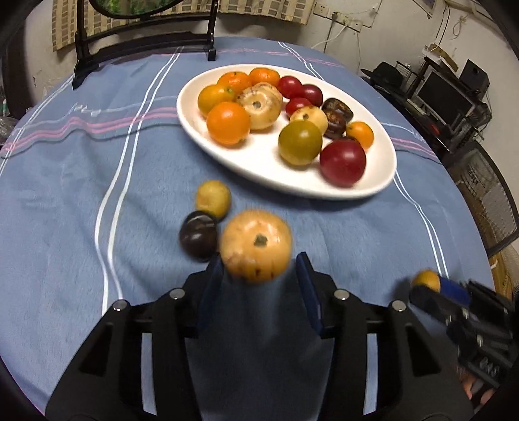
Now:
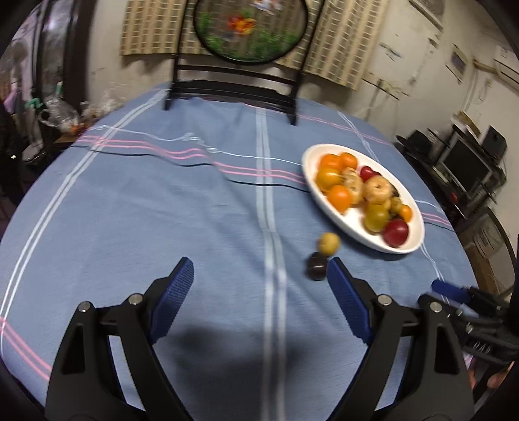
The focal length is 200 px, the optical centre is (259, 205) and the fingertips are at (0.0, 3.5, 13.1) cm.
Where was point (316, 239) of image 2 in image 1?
[193, 191]
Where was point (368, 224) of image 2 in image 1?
[286, 155]
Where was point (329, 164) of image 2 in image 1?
[227, 82]
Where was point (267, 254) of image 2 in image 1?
[98, 225]
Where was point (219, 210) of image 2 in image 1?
[66, 180]
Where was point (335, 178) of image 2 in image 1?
[221, 95]
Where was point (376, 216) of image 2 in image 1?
[297, 138]
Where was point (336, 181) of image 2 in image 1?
[221, 97]
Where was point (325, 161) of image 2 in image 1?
[222, 80]
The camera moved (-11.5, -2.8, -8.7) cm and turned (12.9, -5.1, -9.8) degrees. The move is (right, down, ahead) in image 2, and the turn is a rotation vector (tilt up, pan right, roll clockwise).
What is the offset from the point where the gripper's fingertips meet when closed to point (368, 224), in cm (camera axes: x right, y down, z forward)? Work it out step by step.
Same point in image 1: (286, 155)
Lens distortion: too large to triangulate
Estimated depth ≈ 25.3 cm
Right of the camera ≈ 15.6 cm
Down from the camera ≈ 2.7 cm
Offset = (right, down, depth) − fingertips = (15.6, 2.7, 25.3) − (0.0, 3.5, 13.1) = (15.6, -0.8, 12.2) cm
Would the fingertips close on that exact spot? no
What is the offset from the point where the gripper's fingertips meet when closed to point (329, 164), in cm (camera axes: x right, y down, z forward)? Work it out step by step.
Same point in image 1: (227, 82)
Lens distortion: too large to triangulate
Estimated depth ≈ 31.7 cm
Right of the camera ≈ 11.8 cm
Down from the camera ≈ -7.0 cm
Offset = (right, down, depth) − fingertips = (11.8, -7.0, 31.7) − (0.0, 3.5, 13.1) = (11.8, -10.5, 18.6) cm
Would the fingertips close on that exact spot? no
